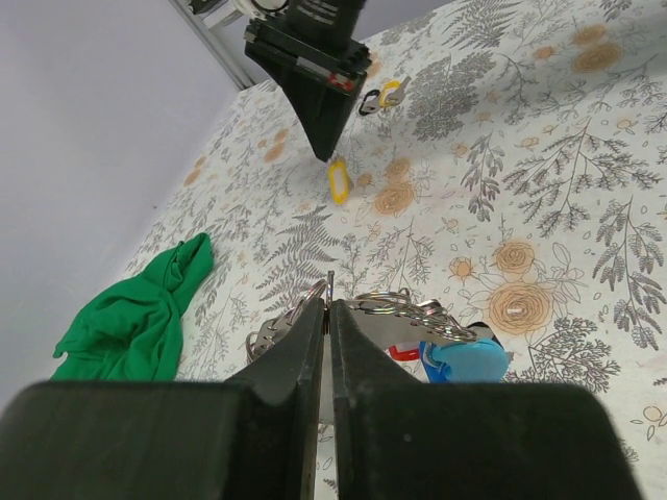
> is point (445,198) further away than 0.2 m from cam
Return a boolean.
true
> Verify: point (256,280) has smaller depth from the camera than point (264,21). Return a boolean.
false
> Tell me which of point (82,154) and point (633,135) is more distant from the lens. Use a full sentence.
Between point (82,154) and point (633,135), the object deeper in the scene is point (82,154).
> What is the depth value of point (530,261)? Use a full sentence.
From where the picture was taken, point (530,261) is about 0.284 m away.
